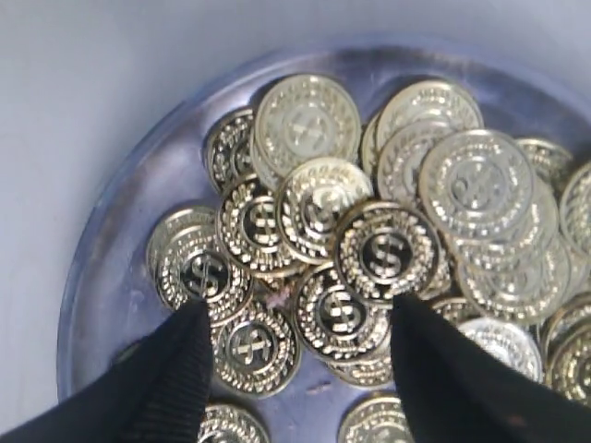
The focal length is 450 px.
If you stood opposite the camera facing the lens, which side is the plate at (112,306) on, left or right? right
If one arm comes in from the left edge of the photo and another from the right, which arm is nearer to the plate at (112,306), left or right? left
